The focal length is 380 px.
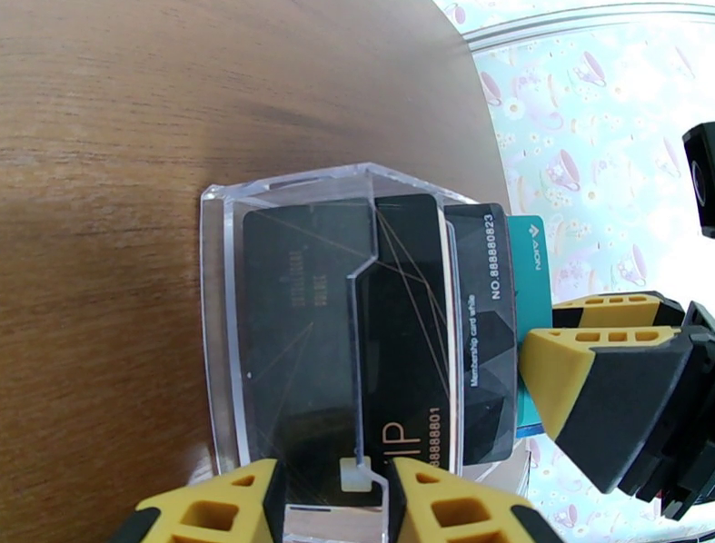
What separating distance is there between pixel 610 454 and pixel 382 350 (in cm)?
9.0

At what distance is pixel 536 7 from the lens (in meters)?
0.445

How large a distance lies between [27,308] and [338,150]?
134 mm

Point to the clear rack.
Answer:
(219,312)

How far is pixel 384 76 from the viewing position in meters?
0.211

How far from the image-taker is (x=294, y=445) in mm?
87

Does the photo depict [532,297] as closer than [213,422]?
No

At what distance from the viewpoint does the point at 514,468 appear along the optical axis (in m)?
0.454

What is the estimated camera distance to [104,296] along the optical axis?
7.4cm

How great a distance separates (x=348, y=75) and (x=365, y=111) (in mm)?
21

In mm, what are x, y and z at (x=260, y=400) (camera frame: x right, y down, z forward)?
(-24, 32, 89)

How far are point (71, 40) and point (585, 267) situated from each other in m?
0.622

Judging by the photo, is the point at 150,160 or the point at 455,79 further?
the point at 455,79

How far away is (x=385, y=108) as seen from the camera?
8.09 inches

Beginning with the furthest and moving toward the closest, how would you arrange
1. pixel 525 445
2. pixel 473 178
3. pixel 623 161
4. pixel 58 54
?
1. pixel 525 445
2. pixel 623 161
3. pixel 473 178
4. pixel 58 54

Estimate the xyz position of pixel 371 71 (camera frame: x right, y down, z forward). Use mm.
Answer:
(9, -114, 198)

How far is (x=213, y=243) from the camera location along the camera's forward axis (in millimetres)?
103

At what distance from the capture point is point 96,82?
7.2 centimetres
